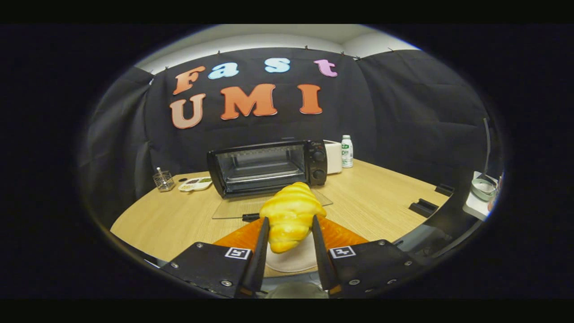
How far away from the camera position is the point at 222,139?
951 mm

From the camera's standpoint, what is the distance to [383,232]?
220 mm

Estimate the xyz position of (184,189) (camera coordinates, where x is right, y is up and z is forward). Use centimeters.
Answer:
(-44.9, -10.5, 49.9)

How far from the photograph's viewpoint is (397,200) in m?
0.316

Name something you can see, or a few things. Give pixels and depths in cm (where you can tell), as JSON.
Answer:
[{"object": "wooden table", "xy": [372, 193], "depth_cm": 38.5}, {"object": "small wire holder", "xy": [163, 180]}, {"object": "white bottle", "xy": [346, 151], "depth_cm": 61.8}, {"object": "tray", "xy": [195, 184], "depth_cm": 54.8}, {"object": "yellow croissant", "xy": [290, 215], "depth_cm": 13.7}, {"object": "orange mat", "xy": [341, 233], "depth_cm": 9.9}]

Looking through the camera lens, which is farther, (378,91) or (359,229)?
(378,91)

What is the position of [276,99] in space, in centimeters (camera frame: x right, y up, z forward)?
(-9.9, 53.8, 91.3)

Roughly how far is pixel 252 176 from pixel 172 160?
0.998m

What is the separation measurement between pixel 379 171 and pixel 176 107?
55.73 inches

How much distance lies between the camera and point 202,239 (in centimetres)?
23.6

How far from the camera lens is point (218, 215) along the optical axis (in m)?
0.340

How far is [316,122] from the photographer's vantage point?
1.004 metres

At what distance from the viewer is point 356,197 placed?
379 millimetres

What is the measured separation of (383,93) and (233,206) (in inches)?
47.67

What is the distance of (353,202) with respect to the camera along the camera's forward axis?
0.354 m

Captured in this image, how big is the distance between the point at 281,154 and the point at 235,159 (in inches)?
8.05

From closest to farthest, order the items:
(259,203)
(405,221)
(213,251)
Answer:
(213,251) < (405,221) < (259,203)
